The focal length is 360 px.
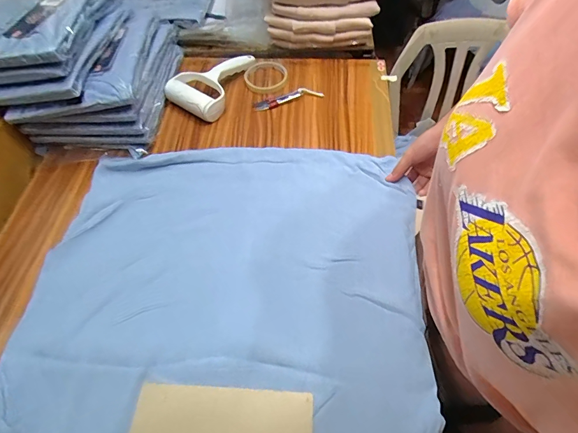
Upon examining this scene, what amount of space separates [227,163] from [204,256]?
6.93 inches

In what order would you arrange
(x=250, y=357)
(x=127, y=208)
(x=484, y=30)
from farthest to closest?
(x=484, y=30), (x=127, y=208), (x=250, y=357)

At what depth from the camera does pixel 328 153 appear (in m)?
0.61

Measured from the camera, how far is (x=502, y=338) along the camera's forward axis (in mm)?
203

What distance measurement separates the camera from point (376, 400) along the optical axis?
0.40 m

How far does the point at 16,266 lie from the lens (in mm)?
538

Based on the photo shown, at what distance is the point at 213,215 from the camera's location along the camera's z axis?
56.7cm

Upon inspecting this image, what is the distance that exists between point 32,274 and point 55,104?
0.840ft

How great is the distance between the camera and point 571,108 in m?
0.18

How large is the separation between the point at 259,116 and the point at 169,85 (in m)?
0.18

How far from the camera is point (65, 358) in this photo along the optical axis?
447 mm

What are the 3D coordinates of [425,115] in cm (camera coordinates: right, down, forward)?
(45.2, -33.4, 115.5)

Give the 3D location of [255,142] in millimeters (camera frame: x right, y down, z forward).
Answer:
(-60, -134, 650)

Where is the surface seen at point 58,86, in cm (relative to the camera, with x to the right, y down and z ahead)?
(-33.4, -19.0, 53.6)

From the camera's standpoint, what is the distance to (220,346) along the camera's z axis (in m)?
0.45

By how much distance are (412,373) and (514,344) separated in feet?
0.82

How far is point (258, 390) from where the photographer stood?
0.41 meters

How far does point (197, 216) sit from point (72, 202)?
209 millimetres

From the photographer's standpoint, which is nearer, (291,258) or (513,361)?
(513,361)

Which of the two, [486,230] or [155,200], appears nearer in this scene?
[486,230]

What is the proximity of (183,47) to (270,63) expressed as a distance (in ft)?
0.61

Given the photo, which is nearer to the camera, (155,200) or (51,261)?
(51,261)

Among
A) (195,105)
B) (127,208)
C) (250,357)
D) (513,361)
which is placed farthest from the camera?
(195,105)
